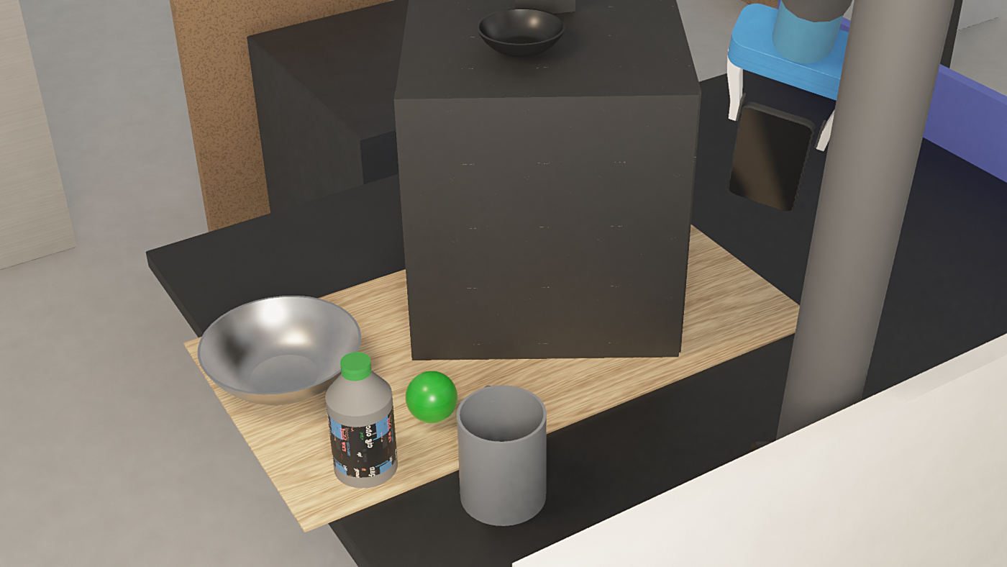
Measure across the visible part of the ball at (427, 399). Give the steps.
Real size ≈ 5.5 cm
Endpoints: (413, 415), (449, 378)
Apparent size = sqrt((449 - 413)^2 + (415 - 378)^2) = 52 px
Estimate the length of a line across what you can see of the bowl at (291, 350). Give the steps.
Real size ≈ 17.7 cm
Endpoints: (198, 350), (357, 350)
Apparent size = 357 - 198 = 159 px
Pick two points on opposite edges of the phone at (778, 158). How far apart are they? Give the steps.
Real size ≈ 7.4 cm
Endpoints: (734, 147), (805, 166)
Apparent size = sqrt((805 - 734)^2 + (166 - 147)^2) = 73 px
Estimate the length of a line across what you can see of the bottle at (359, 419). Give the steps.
Real size ≈ 6.6 cm
Endpoints: (328, 423), (394, 416)
Apparent size = sqrt((394 - 328)^2 + (423 - 416)^2) = 66 px
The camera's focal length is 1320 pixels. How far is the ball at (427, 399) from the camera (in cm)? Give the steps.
Depth = focal length * real size / apparent size = 1320 * 5.5 / 52 = 139.6 cm
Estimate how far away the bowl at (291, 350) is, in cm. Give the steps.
Depth = focal length * real size / apparent size = 1320 * 17.7 / 159 = 146.9 cm
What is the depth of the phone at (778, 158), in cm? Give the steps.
Depth = focal length * real size / apparent size = 1320 * 7.4 / 73 = 133.8 cm
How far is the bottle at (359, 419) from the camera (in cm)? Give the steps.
Depth = focal length * real size / apparent size = 1320 * 6.6 / 66 = 132.0 cm
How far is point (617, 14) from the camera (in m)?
1.504
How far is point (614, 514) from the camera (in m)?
1.322
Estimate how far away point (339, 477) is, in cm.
136.2
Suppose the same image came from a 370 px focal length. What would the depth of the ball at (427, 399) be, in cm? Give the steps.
Depth = focal length * real size / apparent size = 370 * 5.5 / 52 = 39.1 cm
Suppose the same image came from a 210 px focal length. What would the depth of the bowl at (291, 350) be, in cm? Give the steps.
Depth = focal length * real size / apparent size = 210 * 17.7 / 159 = 23.4 cm
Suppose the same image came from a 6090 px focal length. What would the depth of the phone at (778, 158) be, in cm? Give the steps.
Depth = focal length * real size / apparent size = 6090 * 7.4 / 73 = 617.3 cm
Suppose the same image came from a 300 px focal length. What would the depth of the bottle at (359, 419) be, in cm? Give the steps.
Depth = focal length * real size / apparent size = 300 * 6.6 / 66 = 30.0 cm
